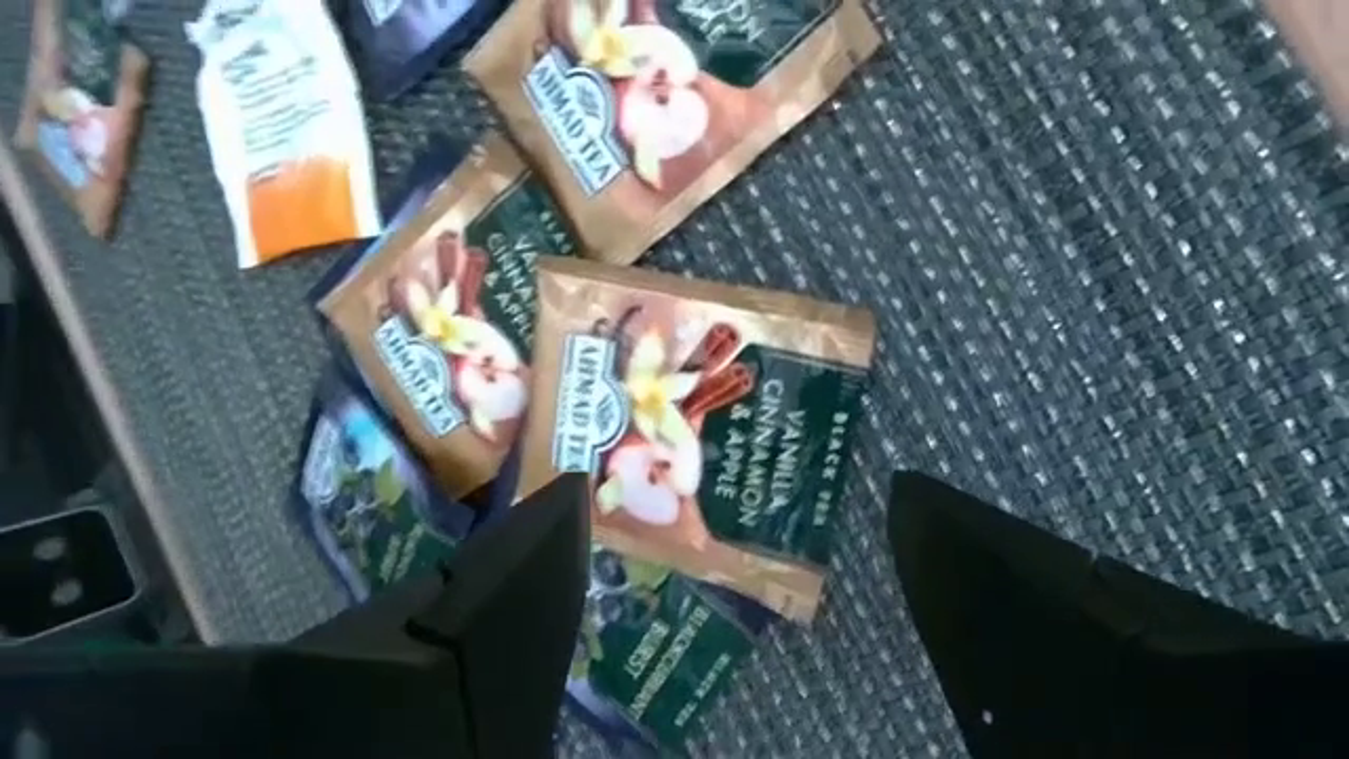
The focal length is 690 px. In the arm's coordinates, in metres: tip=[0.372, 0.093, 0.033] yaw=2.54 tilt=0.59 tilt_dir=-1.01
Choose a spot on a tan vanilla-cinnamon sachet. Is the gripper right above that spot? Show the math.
Tan vanilla-cinnamon sachet: pixel (707, 431)
Spot straight below the gripper: (832, 450)
Error right in the image ≈ -0.029 m
Error up in the image ≈ 0.001 m
Image right, in the arm's axes = (cos(yaw), sin(yaw)) = (cos(2.54), sin(2.54)) = (-0.824, 0.566)
Image up, in the arm's axes = (-sin(yaw), cos(yaw)) = (-0.566, -0.824)
Move = error right · image right + error up · image up = -0.029 · (-0.824, 0.566) + 0.001 · (-0.566, -0.824) = (0.023, -0.017) m
New position = tip + move = (0.372, 0.093) + (0.023, -0.017) = (0.395, 0.076) m
Distance to move = √(0.023² + (-0.017)²) = 0.029 m
Lined up (within 0.02 m)? 0.029 ≥ 0.02, so no
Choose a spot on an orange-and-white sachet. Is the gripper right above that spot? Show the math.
Orange-and-white sachet: pixel (277, 127)
Spot straight below the gripper: (832, 450)
Error right in the image ≈ -0.171 m
Error up in the image ≈ 0.080 m
Image right, in the arm's axes = (cos(yaw), sin(yaw)) = (cos(2.54), sin(2.54)) = (-0.824, 0.566)
Image up, in the arm's axes = (-sin(yaw), cos(yaw)) = (-0.566, -0.824)
Move = error right · image right + error up · image up = -0.171 · (-0.824, 0.566) + 0.080 · (-0.566, -0.824) = (0.096, -0.163) m
New position = tip + move = (0.372, 0.093) + (0.096, -0.163) = (0.468, -0.070) m
Distance to move = √(0.096² + (-0.163)²) = 0.189 m
Lined up (within 0.02 m)? 0.189 ≥ 0.02, so no
